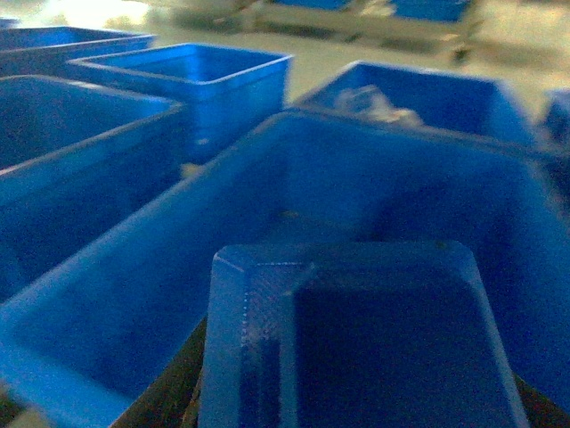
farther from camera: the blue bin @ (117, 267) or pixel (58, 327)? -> the blue bin @ (117, 267)
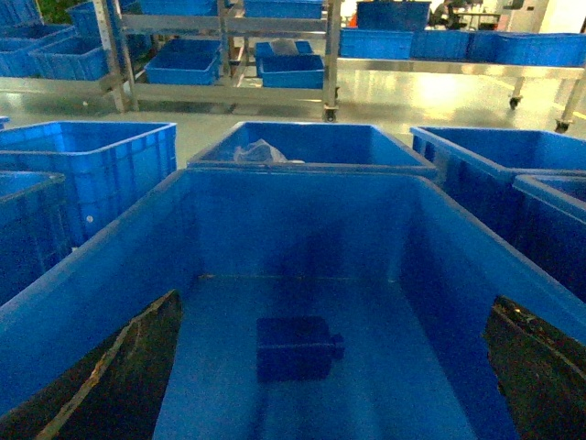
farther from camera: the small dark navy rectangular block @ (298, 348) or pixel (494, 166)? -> pixel (494, 166)
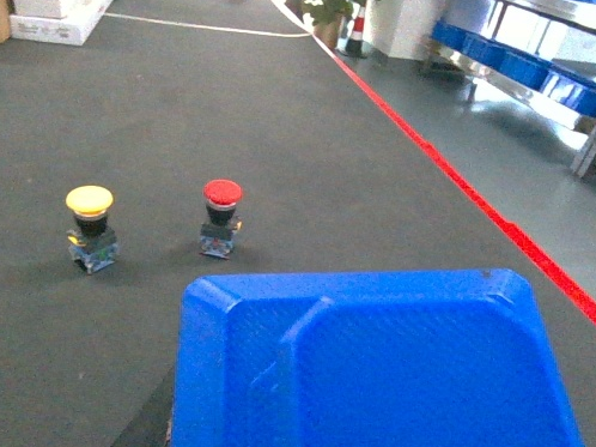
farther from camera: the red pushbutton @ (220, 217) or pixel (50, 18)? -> pixel (50, 18)
